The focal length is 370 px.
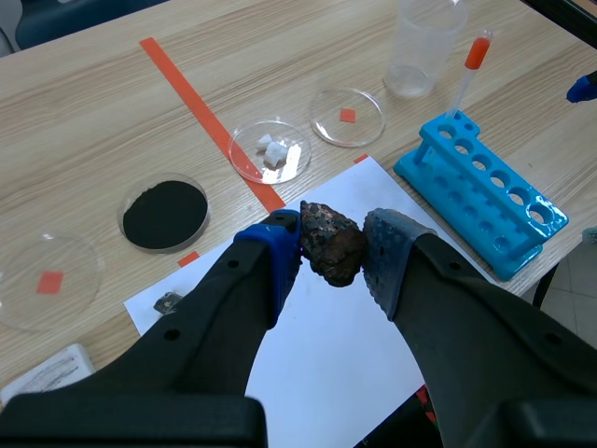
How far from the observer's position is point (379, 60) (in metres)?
0.501

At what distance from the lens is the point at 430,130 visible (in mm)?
345

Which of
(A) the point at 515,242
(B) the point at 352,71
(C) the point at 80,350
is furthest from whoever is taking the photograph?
(B) the point at 352,71

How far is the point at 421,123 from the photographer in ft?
1.472

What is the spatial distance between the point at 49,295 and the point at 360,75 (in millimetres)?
433

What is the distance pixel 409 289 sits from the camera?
0.362ft

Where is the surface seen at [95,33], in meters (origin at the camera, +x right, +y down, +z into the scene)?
(-0.283, -0.271, 0.497)

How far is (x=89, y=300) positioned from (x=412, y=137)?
384mm

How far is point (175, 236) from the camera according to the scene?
0.356 metres

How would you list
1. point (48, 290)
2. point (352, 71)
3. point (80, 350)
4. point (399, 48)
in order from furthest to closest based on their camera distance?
point (352, 71) > point (399, 48) > point (48, 290) > point (80, 350)

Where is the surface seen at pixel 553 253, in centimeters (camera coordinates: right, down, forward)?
(25.9, 2.3, 37.5)

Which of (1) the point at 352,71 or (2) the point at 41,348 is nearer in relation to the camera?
(2) the point at 41,348

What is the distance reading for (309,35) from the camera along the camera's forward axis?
1.700 ft

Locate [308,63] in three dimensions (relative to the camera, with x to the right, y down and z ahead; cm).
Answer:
(0.8, -22.4, 49.0)

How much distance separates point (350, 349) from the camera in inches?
12.55

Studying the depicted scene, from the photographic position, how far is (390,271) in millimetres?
118

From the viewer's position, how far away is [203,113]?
17.27 inches

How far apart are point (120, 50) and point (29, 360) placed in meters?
0.393

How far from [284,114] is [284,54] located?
110mm

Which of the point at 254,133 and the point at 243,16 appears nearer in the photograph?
the point at 254,133

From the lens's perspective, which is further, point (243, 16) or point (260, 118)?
point (243, 16)

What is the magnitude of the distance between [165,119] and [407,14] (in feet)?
1.015

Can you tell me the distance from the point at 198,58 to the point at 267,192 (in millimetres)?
233
